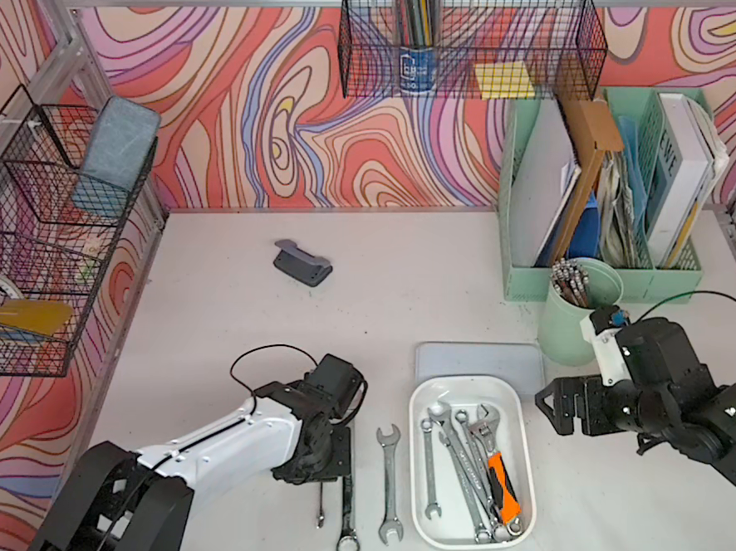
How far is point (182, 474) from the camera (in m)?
0.48
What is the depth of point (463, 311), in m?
1.08
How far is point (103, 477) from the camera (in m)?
0.46
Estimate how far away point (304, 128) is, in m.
1.12
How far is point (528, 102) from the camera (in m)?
1.08
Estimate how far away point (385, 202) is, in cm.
125.2
